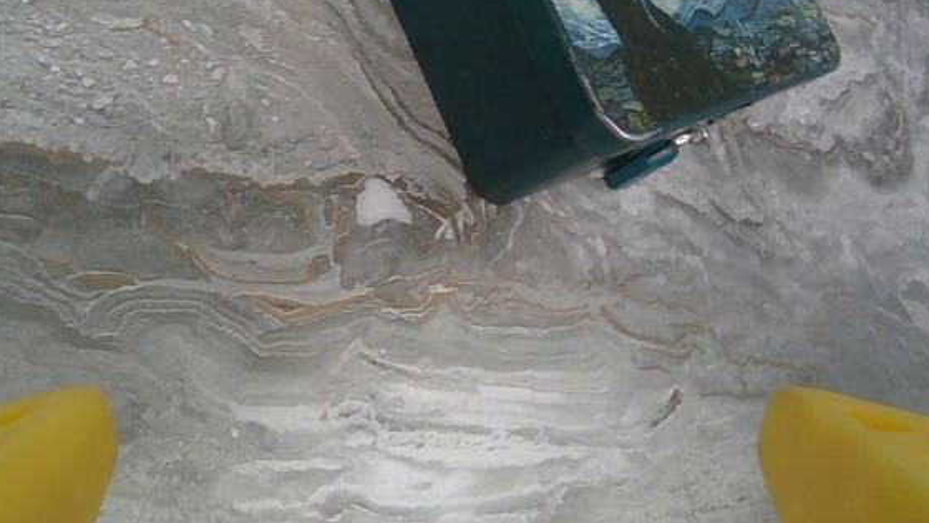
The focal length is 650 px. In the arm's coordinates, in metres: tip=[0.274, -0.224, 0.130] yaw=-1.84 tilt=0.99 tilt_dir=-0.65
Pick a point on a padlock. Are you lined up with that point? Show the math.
Padlock: at (642, 166)
Spot straight below the gripper: (232, 455)
Error right in the image ≈ 0.157 m
Error up in the image ≈ 0.119 m
Image right, in the arm's axes = (cos(yaw), sin(yaw)) = (cos(-1.84), sin(-1.84)) = (-0.266, -0.964)
Image up, in the arm's axes = (-sin(yaw), cos(yaw)) = (0.964, -0.266)
Move = error right × image right + error up × image up = 0.157 × (-0.266, -0.964) + 0.119 × (0.964, -0.266) = (0.073, -0.183) m
New position = tip + move = (0.274, -0.224) + (0.073, -0.183) = (0.347, -0.407) m
Length of the move = √(0.073² + (-0.183)²) = 0.197 m
Lined up (within 0.02 m)? 0.197 ≥ 0.02, so no
